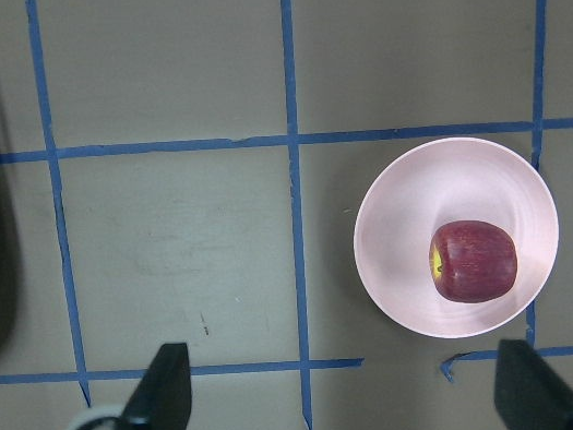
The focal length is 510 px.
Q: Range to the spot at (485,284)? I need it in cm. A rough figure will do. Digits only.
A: 44
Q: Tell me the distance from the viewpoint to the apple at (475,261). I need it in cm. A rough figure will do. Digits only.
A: 44
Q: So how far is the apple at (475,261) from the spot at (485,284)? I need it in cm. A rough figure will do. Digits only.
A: 2
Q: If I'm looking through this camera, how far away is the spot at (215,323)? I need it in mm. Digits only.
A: 535
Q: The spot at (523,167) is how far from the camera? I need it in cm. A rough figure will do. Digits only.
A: 47
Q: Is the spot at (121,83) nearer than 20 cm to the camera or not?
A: No
